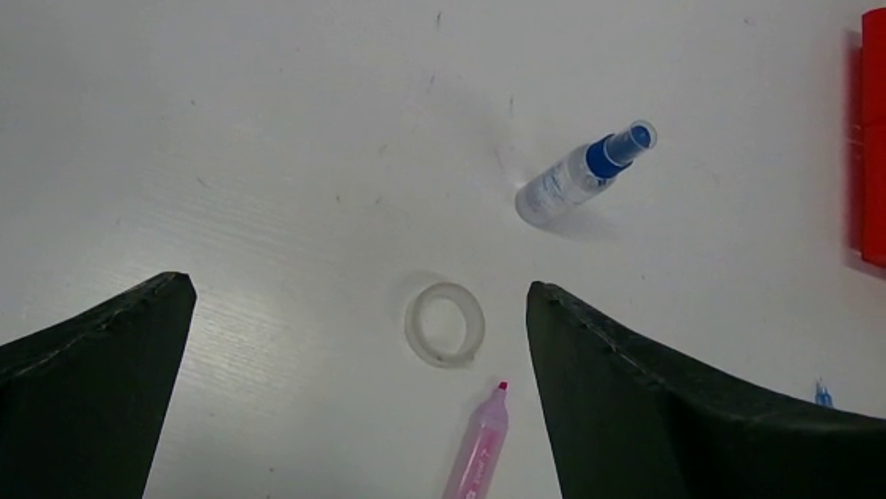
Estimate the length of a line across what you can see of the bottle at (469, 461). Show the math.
Real size ≈ 2.5 cm
Endpoints: (457, 457), (493, 469)
Apparent size = √((493 − 457)² + (469 − 457)²) = 38 px
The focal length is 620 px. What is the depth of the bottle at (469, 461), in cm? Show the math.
Distance from the camera = focal length × real size / apparent size = 620 × 2.5 / 38 = 40.8 cm
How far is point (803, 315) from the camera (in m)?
0.48
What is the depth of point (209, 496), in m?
0.35
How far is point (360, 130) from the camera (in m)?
0.44
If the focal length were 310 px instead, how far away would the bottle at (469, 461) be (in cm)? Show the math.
Distance from the camera = focal length × real size / apparent size = 310 × 2.5 / 38 = 20.4 cm
